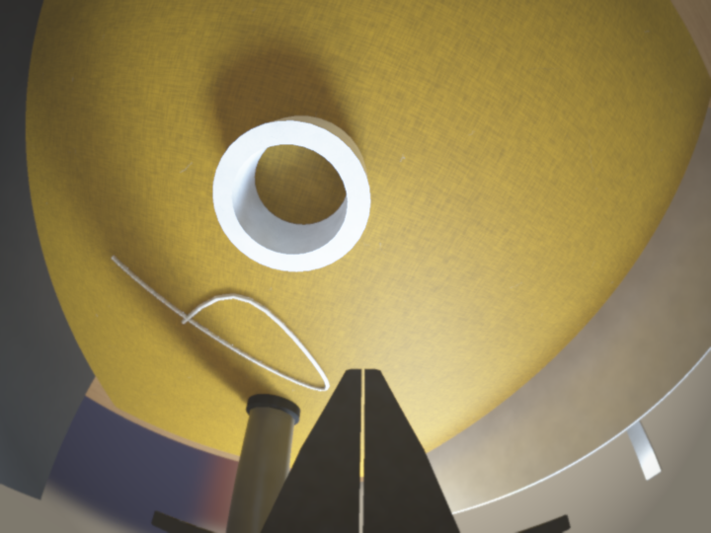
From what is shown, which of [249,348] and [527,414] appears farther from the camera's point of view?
[527,414]

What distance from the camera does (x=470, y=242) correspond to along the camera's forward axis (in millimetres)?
240

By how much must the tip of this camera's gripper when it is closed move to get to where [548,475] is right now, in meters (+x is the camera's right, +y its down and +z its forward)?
(0.337, 0.322, 0.194)

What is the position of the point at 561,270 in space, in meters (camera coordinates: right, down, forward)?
(0.234, 0.005, 0.259)

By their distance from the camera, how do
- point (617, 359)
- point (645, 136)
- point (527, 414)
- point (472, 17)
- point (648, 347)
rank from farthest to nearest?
point (527, 414) → point (617, 359) → point (648, 347) → point (645, 136) → point (472, 17)

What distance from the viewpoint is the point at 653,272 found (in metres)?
0.26

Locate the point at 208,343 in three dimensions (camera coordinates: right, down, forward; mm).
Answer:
(-191, 101, 321)

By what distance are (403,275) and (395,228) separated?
5.0cm

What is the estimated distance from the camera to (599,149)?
180 mm

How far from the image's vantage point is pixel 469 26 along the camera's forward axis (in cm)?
13.8

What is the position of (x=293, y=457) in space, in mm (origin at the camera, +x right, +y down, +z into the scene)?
(-153, 474, 572)

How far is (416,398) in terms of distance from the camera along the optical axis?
391mm

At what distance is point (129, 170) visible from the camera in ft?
0.63

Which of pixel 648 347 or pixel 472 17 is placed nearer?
pixel 472 17

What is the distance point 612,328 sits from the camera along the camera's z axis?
0.32 m

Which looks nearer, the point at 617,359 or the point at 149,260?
the point at 149,260

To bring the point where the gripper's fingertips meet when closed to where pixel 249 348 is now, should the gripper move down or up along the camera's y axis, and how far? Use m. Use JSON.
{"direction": "down", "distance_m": 0.057}

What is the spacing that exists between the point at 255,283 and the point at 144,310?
0.18 m

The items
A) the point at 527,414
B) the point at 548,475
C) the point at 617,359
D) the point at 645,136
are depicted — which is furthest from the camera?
the point at 527,414

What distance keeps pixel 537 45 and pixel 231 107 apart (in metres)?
0.24

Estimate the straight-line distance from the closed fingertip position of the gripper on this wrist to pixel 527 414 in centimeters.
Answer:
51.8

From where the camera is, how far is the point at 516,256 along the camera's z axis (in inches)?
9.78

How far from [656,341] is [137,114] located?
2.227 feet

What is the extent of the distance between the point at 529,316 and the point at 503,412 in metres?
0.33

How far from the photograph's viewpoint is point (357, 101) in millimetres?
175

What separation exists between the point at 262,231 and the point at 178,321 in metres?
0.21

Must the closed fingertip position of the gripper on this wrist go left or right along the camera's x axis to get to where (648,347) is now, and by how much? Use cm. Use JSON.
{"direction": "right", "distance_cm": 43.4}
